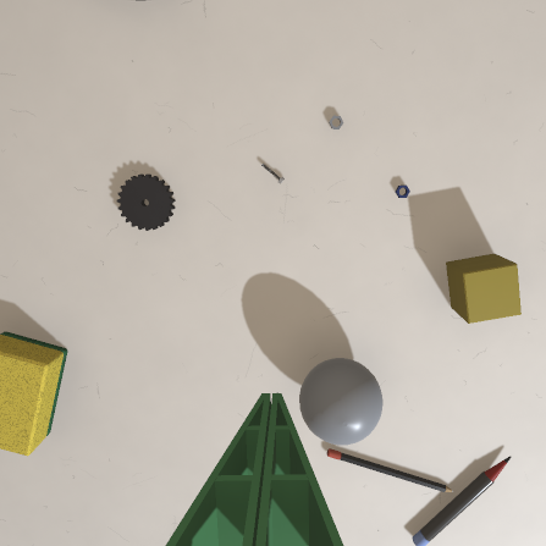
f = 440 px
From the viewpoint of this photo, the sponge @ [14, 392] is 37.0 centimeters away.
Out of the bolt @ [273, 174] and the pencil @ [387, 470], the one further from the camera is the pencil.
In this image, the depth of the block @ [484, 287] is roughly 32.2 centimeters.
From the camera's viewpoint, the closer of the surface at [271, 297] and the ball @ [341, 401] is the ball @ [341, 401].
